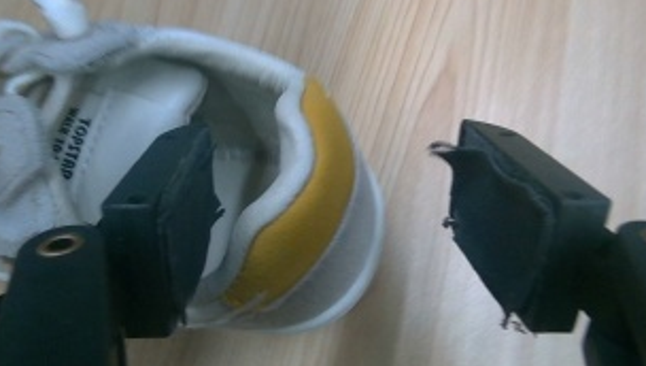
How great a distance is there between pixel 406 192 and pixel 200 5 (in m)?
0.111

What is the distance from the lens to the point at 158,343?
0.141 metres

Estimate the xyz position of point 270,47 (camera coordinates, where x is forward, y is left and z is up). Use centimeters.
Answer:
(17.4, 2.0, 5.1)

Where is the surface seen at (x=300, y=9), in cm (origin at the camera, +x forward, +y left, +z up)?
(17.9, 0.9, 6.8)

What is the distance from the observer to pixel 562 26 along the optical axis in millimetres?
173

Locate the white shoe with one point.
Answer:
[117,124]

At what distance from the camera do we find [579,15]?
174 millimetres

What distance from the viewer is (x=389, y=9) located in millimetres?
177

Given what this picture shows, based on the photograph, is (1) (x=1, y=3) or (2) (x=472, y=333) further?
(1) (x=1, y=3)

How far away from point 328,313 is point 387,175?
0.163 ft

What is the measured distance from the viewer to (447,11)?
0.579 feet

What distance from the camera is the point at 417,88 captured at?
0.546 ft

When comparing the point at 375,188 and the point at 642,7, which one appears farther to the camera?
the point at 642,7

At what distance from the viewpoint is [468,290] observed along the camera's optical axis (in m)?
0.144

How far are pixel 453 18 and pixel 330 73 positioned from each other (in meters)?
0.052

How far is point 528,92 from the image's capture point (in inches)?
6.49

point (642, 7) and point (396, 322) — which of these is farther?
point (642, 7)

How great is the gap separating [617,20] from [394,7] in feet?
0.270
